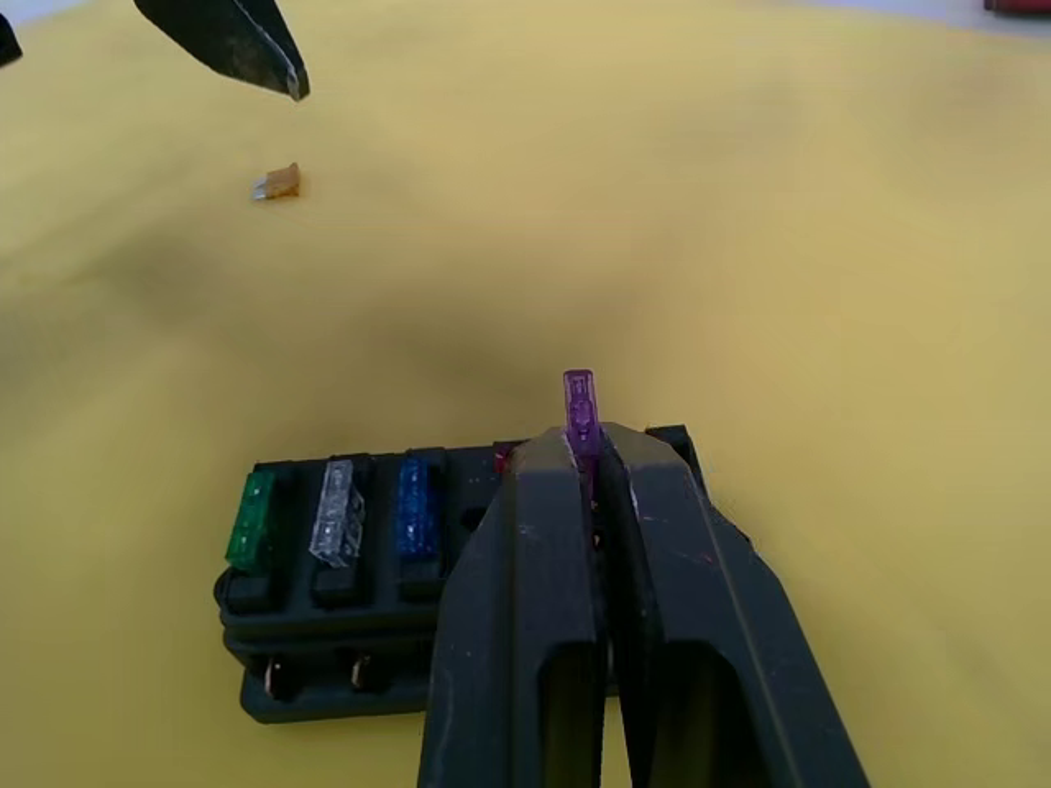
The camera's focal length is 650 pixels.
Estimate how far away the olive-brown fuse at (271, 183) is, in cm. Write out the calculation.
Physical size ~ 1.9 cm
Edge pixels: (255, 186), (300, 178)
Apparent size = sqrt((300 - 255)**2 + (186 - 178)**2) = 46 px
Distance = focal length * physical size / apparent size = 650 * 1.9 / 46 = 26.8 cm
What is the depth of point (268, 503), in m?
0.128
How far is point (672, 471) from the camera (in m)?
0.076
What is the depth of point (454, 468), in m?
0.141
